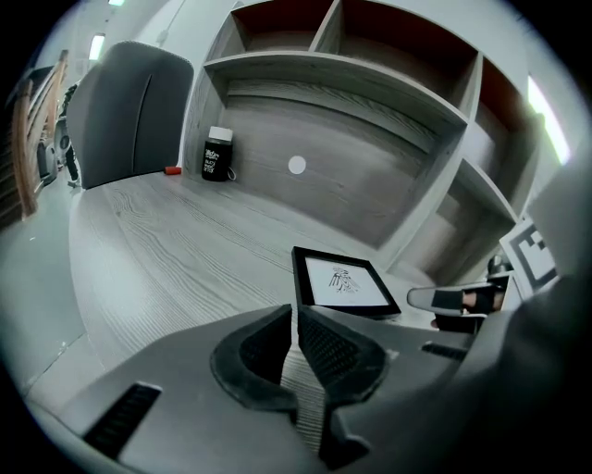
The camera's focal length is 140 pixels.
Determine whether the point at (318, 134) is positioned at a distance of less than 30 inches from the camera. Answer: yes
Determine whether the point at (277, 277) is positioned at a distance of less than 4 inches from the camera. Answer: no
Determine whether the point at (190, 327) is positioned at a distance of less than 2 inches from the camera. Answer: no
